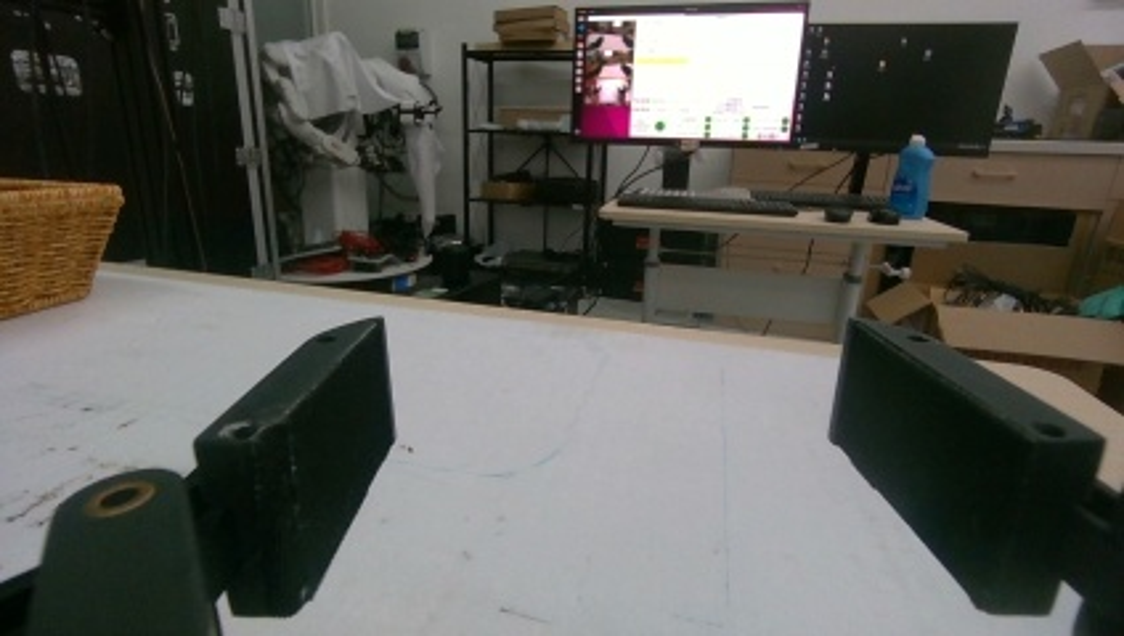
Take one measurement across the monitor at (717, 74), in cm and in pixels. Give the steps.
Physical span ≈ 58.9 cm
Endpoints: (573, 74), (799, 74)
Span in the image = 799 - 573 = 226 px
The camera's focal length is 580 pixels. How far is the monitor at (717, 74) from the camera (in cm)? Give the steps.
Depth = focal length * physical span / span in the image = 580 * 58.9 / 226 = 151.2 cm
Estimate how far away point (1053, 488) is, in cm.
6.3
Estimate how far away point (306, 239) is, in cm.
291.7
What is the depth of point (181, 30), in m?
1.730
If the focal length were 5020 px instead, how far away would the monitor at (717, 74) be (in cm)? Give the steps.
Depth = focal length * physical span / span in the image = 5020 * 58.9 / 226 = 1308.3 cm
